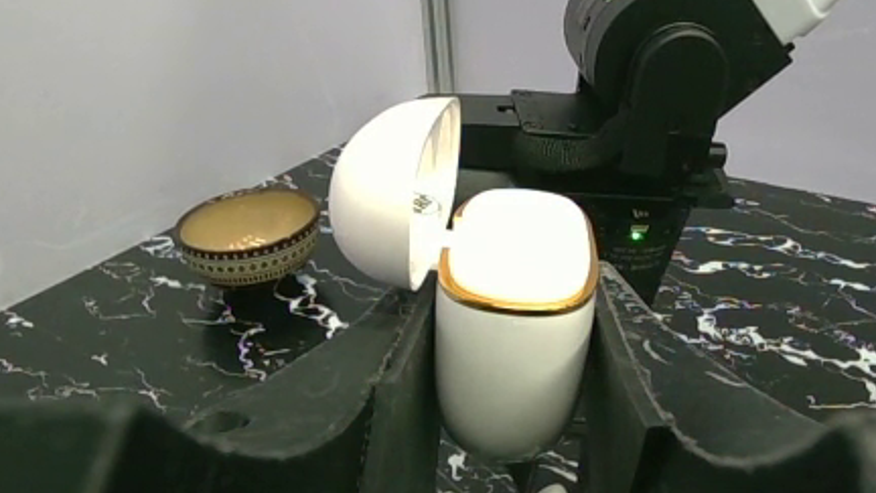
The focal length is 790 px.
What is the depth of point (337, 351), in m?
0.098
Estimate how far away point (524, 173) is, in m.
0.311
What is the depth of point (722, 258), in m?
0.664
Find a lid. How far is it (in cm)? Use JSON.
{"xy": [394, 171], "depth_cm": 11.9}
